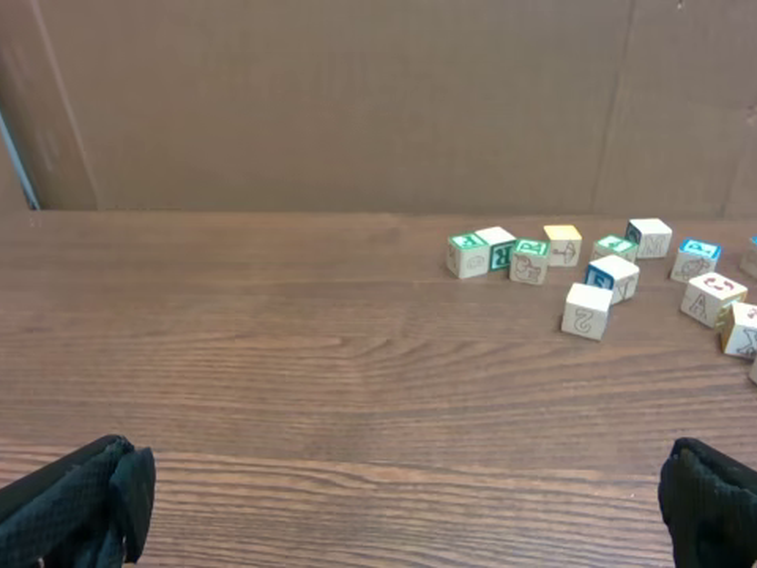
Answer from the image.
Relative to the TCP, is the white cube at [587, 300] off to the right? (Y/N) Y.
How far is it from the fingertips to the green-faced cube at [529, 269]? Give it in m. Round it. 0.39 m.
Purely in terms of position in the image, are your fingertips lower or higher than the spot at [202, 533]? Higher.
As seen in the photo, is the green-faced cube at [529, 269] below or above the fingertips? Above.
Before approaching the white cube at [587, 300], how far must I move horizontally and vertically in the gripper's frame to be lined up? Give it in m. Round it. Right 0.15 m / down 0.11 m.
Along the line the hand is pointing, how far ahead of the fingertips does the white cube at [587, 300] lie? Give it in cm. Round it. 27 cm.
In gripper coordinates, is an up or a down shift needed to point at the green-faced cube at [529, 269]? Down.
